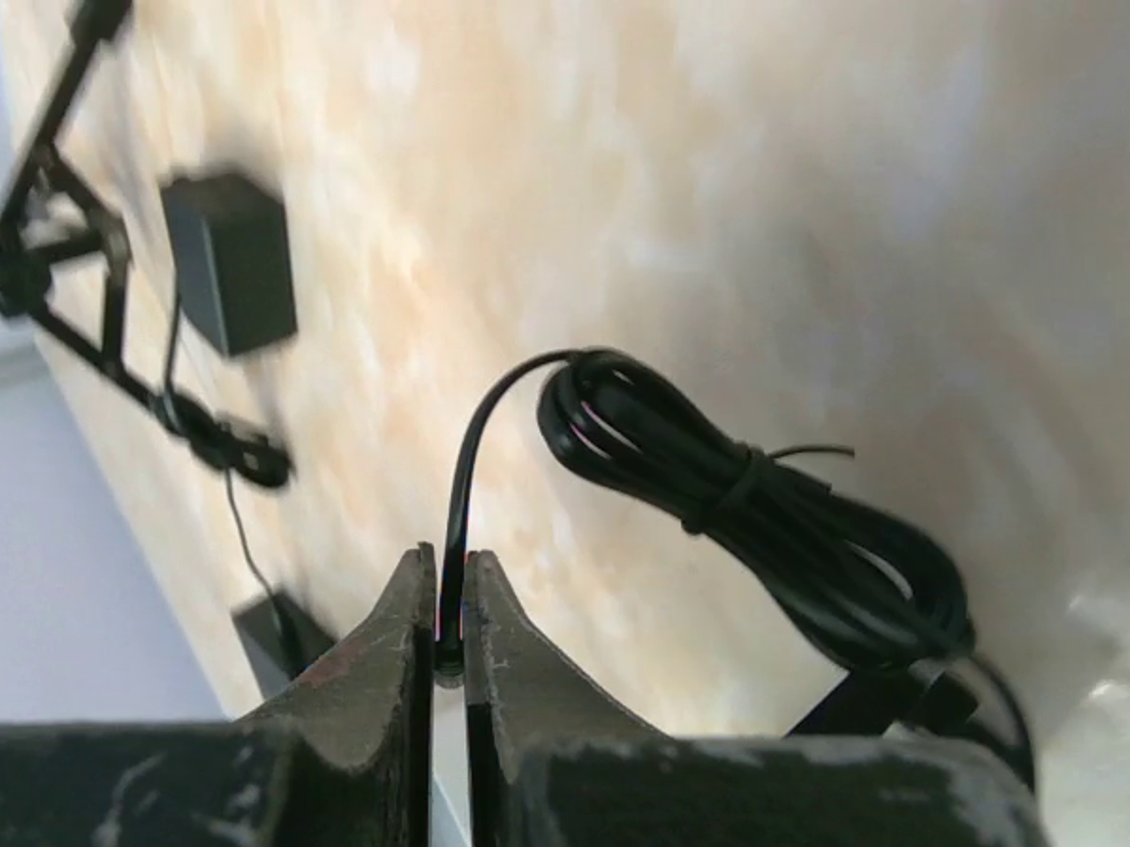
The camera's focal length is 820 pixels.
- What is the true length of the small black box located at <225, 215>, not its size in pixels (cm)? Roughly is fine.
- 5 centimetres
